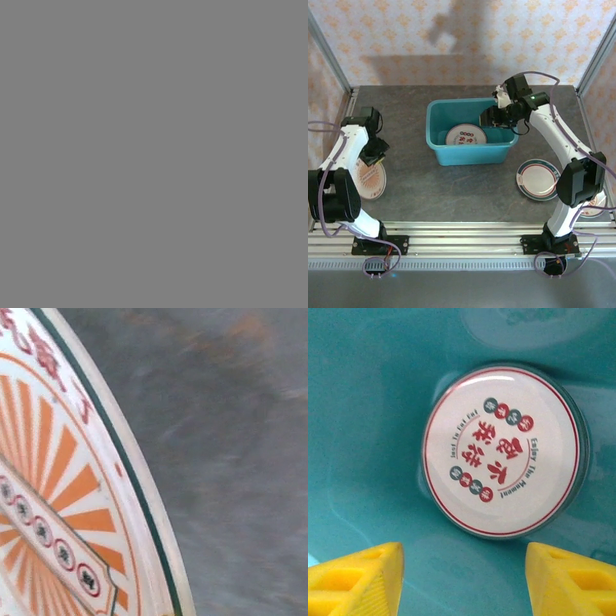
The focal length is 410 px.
Please tell me the depth of pixel (123, 341) as seen from the camera. Report lengths in centimetres. Roughly is fine. Answer in JSON. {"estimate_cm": 17}
Compute the depth of pixel (301, 529) in camera coordinates. Report lengths in centimetres. Roughly is fine. Answer in JSON. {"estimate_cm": 18}
So how far away from us is pixel (17, 531) in this picture (centimetres)? Roughly is fine. Answer in JSON. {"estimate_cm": 17}
How far back from the lens is pixel (277, 365) (centimetres)? Roughly is fine. Answer in JSON. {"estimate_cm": 17}
Checking: how far is pixel (83, 335) from my camera right now (centimetres)? Roughly is fine. Answer in JSON. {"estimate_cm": 18}
What's the distance between pixel (123, 341) and pixel (301, 529) (centimetres)? Roughly is fine. Answer in JSON. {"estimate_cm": 12}
What is the depth value of pixel (9, 531) (centimetres)? Roughly is fine. Answer in JSON. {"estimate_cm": 17}
